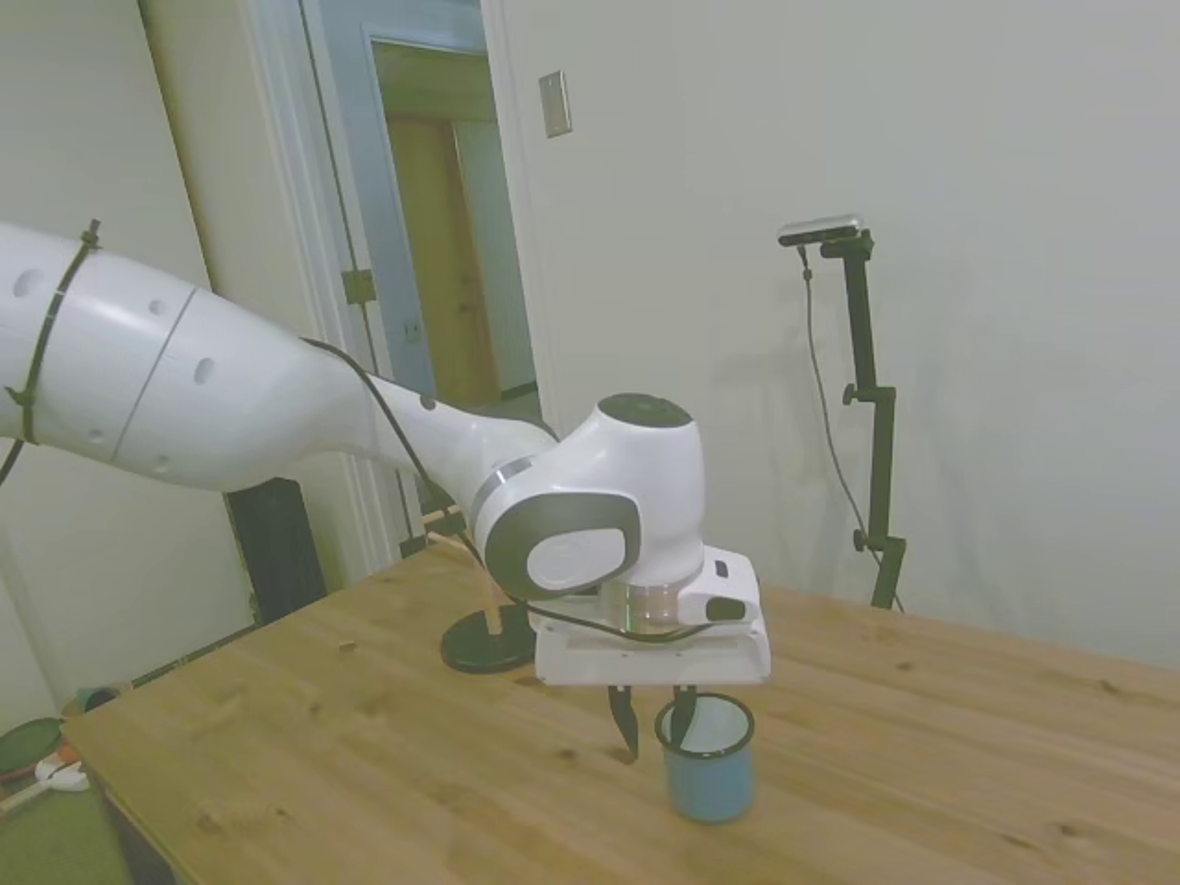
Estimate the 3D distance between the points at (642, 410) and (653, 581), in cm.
13.0
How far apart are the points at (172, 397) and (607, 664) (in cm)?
39.4
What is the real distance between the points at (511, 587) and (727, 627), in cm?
18.7
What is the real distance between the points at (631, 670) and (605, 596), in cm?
8.4
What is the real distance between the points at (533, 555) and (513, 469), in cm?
6.8
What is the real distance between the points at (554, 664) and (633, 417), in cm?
24.0
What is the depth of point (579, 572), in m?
0.499
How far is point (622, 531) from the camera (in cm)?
49.8
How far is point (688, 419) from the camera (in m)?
0.524
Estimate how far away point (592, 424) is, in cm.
51.6
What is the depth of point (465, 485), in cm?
55.7
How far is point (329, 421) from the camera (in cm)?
46.2
